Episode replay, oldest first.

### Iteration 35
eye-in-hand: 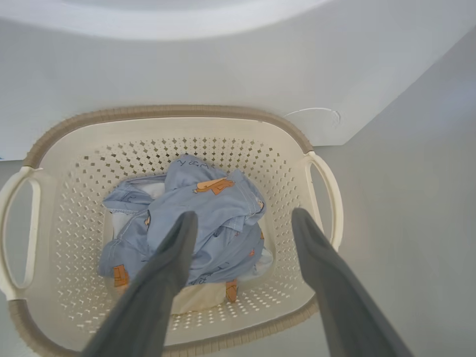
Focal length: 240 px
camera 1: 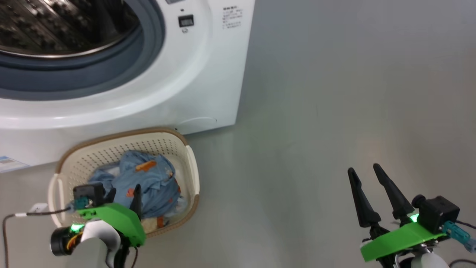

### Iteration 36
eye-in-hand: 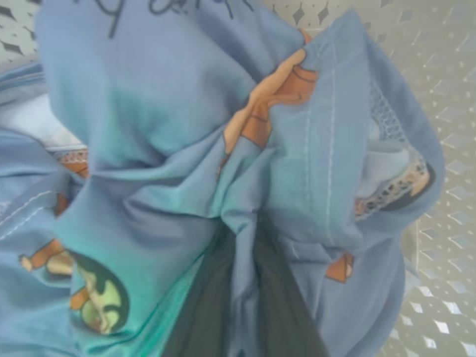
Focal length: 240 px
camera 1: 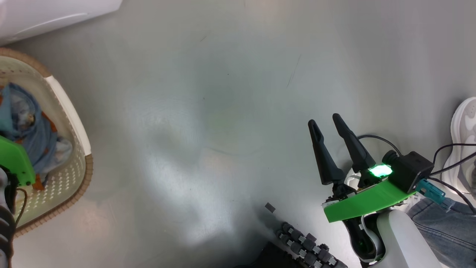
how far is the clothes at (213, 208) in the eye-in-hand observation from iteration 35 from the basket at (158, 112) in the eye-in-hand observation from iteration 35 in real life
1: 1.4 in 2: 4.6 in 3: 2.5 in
2
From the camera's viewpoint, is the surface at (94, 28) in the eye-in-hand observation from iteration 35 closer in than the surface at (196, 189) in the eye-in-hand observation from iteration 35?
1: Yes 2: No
1
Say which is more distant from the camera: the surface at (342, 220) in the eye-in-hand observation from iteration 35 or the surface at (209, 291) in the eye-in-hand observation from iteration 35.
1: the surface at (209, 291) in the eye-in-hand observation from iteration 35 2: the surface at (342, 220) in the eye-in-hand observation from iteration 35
1
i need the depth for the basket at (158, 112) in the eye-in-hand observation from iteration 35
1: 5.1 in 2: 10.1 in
2
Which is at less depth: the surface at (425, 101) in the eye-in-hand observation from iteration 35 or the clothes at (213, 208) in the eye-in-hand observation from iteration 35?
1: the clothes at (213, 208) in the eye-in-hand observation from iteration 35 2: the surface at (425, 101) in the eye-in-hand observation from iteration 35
1
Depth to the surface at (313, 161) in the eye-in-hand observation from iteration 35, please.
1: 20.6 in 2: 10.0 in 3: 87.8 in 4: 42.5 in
2
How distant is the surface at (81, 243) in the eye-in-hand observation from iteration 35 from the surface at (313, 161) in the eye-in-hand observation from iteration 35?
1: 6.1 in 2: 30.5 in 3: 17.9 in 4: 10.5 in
4
